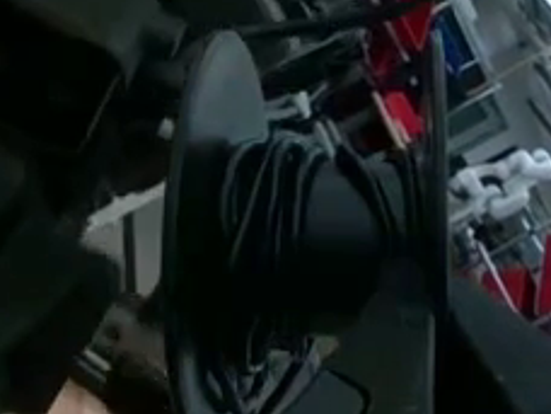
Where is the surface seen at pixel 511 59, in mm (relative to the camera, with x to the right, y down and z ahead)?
(1631, -1015, 5205)

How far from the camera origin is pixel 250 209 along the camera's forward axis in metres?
0.130

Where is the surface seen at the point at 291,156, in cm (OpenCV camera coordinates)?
(0.3, -0.9, 13.6)

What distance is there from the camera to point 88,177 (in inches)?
9.49

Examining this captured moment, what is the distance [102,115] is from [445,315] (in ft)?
0.523

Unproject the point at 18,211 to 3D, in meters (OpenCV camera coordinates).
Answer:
(-0.072, 0.001, 0.230)

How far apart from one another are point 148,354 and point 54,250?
0.159 ft

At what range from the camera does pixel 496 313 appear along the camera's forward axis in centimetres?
8.8

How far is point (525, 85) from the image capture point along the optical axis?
5.181 m

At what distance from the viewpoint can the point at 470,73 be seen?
17.265ft

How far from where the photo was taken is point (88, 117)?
22.9 centimetres

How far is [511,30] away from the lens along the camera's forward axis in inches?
204.77

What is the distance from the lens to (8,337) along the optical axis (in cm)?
19.8

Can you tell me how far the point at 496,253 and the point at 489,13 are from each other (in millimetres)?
2374

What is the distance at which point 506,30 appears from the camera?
5206 mm

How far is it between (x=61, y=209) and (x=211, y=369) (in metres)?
0.124
